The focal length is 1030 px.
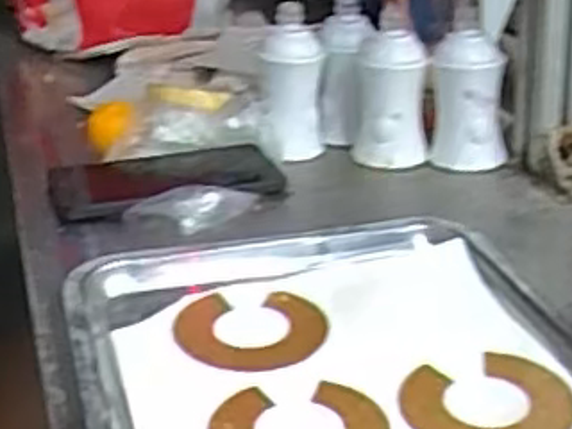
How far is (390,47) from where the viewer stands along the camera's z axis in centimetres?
79.2

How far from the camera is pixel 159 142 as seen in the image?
794 mm

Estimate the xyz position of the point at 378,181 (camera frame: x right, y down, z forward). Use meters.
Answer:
(0.071, -0.026, 0.797)

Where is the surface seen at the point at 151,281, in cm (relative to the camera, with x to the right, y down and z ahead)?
(-7.9, 3.9, 61.3)

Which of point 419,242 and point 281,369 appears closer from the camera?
point 281,369

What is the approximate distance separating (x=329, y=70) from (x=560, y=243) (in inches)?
9.19

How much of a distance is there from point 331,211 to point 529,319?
8.82 inches

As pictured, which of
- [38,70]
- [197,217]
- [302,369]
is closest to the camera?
[302,369]

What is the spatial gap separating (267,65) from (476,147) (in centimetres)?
17.8

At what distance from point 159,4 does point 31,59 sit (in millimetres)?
150

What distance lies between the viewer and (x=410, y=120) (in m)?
0.795

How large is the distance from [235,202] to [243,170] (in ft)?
0.206

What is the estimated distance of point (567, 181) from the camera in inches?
29.88

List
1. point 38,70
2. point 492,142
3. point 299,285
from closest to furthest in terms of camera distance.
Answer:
point 299,285 → point 492,142 → point 38,70

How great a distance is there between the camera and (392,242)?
0.659 metres

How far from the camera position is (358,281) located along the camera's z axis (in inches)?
24.76

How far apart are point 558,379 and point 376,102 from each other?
347mm

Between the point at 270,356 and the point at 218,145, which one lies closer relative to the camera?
the point at 270,356

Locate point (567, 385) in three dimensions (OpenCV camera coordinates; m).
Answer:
(0.140, 0.085, 0.517)

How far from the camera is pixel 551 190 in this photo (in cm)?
75.5

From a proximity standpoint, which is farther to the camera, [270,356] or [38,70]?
[38,70]

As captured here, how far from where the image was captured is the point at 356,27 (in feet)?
2.742

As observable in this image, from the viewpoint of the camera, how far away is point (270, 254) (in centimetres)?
63.4
